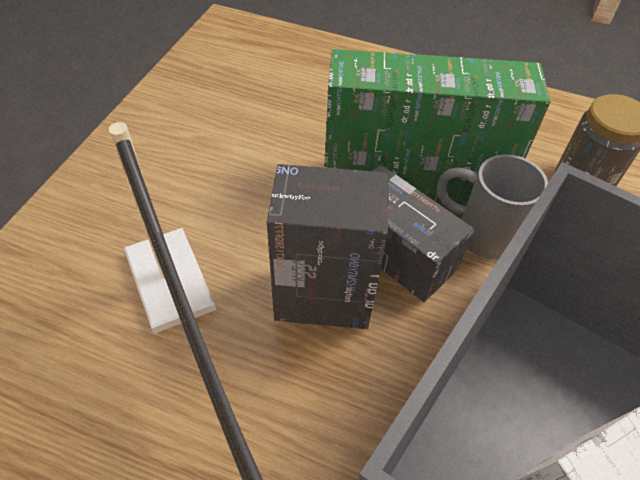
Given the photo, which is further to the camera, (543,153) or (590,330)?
(543,153)

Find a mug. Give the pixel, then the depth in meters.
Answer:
(491, 209), 0.556 meters

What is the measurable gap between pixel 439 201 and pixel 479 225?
7.7cm

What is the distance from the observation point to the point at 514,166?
585 millimetres

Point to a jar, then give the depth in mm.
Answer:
[605, 138], 595 mm

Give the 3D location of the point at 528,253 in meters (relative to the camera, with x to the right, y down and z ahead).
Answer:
(0.199, 0.013, 0.539)

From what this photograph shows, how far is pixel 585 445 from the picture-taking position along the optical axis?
36.3cm

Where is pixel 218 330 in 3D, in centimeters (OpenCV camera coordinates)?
(-9.9, 8.8, 54.9)

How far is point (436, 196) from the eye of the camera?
0.641 meters

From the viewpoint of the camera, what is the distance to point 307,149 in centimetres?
70.3

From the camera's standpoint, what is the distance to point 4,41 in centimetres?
187.6

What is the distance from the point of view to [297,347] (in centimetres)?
54.1

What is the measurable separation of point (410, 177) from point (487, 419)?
0.261m

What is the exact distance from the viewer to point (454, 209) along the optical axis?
62.0 cm

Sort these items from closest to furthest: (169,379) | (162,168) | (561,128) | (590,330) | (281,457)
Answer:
(281,457) < (169,379) < (590,330) < (162,168) < (561,128)

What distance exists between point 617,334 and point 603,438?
20.1 centimetres

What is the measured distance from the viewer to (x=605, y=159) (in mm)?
607

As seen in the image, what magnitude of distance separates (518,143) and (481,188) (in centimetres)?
6.4

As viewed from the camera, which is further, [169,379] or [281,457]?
[169,379]
